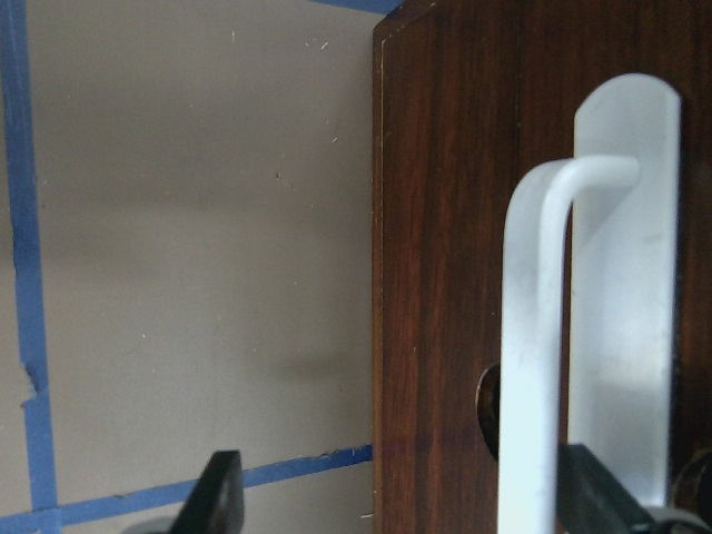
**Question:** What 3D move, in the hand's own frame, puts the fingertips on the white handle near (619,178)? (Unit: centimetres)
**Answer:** right 5.1; up 8.3; back 2.9

